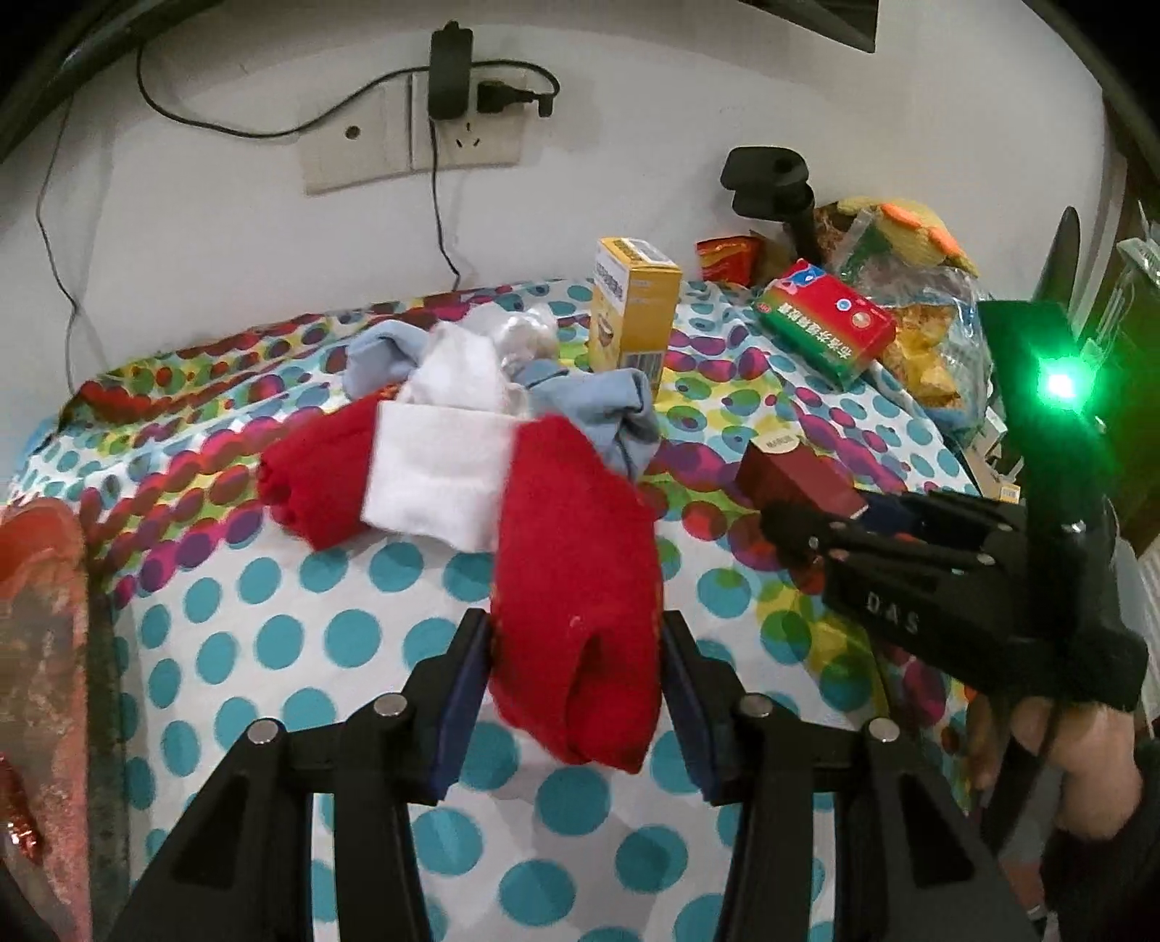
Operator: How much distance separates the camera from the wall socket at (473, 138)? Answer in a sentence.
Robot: The wall socket at (473, 138) sits about 24.7 centimeters away.
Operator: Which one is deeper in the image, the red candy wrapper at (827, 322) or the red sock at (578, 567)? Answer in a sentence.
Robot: That's the red candy wrapper.
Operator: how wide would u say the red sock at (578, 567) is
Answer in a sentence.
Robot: It's about 4.0 centimeters across.
